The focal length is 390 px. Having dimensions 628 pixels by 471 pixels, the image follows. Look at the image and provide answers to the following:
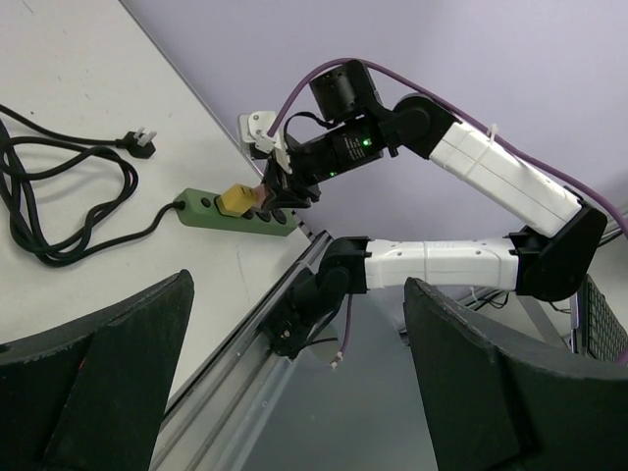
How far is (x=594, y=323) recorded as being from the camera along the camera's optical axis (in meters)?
0.571

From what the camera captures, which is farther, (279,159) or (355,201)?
(355,201)

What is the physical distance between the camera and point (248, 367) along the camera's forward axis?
47.1cm

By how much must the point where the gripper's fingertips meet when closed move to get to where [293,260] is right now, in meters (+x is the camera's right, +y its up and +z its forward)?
(-0.028, -0.023, 0.552)

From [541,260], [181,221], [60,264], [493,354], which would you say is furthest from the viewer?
[181,221]

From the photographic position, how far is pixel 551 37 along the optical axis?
24.87 inches

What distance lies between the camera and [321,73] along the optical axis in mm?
450

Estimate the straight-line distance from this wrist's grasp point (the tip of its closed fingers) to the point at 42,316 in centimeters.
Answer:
29.1

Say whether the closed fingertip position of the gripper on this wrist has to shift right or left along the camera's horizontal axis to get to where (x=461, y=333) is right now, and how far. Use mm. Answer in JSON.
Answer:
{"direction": "right", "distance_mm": 41}

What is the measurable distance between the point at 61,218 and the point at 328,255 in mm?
317

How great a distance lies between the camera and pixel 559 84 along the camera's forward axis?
25.62 inches

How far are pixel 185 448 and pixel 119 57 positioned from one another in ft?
2.007

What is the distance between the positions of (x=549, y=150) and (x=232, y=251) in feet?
1.930

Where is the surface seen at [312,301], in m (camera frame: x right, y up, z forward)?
(0.000, -0.091, 0.550)

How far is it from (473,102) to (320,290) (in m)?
0.457

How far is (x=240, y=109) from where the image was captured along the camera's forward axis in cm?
83.3

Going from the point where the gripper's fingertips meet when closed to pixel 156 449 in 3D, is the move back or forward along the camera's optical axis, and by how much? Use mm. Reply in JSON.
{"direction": "forward", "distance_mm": 185}

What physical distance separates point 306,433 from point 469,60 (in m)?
0.659

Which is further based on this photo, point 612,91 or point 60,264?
point 612,91

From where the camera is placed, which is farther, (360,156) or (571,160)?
(571,160)

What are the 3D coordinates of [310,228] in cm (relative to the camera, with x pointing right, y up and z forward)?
(-0.5, 2.3, 88.3)

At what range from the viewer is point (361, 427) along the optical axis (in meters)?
0.567

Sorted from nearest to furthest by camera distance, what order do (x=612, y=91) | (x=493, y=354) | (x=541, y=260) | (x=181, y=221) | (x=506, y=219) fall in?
(x=493, y=354), (x=541, y=260), (x=181, y=221), (x=612, y=91), (x=506, y=219)

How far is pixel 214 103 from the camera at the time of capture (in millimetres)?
846

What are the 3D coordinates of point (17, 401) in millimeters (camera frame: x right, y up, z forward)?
(-48, -27, 62)

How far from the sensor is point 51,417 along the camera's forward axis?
0.229 ft

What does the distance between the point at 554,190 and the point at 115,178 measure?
52.7 centimetres
